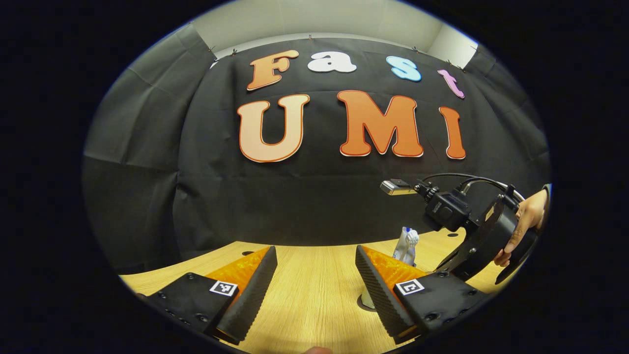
How far is the point at [284, 136] to the point at [304, 201]? Measure in centimeters. Leave out the unit.
Answer:
30.3
Any idea how far the point at [448, 157] is from the point at [317, 157]? Measure in centimeters. Leave out the unit.
Answer:
66.1
Give me the range from the camera to the point at [304, 201]. Measure in centimeters. Leave out the unit.
Answer:
61.5
How far is the point at [284, 180] from the point at [213, 156]? Measure in centimeters. Leave out the unit.
Answer:
34.4
Guess how far the point at [284, 180] is from the lens. Measure in centimeters. Leave out the unit.
Answer:
61.4
